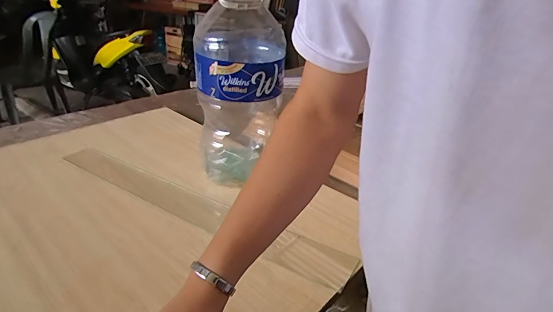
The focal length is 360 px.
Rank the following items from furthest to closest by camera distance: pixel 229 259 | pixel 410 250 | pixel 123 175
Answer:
pixel 123 175, pixel 229 259, pixel 410 250

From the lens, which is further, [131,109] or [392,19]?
[131,109]

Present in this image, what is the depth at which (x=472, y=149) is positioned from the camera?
0.191 metres

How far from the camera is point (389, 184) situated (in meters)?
0.283

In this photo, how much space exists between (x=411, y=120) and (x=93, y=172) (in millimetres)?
724

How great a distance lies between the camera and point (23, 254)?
57.1 cm

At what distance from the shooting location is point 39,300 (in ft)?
1.664

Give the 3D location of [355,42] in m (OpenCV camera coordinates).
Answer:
(0.070, -0.099, 0.311)

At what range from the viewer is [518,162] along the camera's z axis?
6.89 inches

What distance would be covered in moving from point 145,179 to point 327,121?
0.511 metres

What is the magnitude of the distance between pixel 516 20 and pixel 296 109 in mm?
267

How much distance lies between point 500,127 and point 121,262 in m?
0.557

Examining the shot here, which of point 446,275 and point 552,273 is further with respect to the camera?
point 446,275

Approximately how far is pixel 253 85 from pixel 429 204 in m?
0.445

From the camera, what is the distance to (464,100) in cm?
18.6

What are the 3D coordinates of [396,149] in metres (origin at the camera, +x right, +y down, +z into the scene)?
(0.089, -0.005, 0.264)

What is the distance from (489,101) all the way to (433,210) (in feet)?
0.256

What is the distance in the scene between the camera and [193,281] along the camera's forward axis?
38.5cm

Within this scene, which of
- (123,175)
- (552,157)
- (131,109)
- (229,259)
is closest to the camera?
(552,157)

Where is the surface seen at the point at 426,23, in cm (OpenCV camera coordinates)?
(8.9, -7.9, 21.0)

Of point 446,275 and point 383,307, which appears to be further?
point 383,307

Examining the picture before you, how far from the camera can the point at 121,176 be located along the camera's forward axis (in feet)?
2.563

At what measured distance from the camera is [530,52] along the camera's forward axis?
15.8 cm
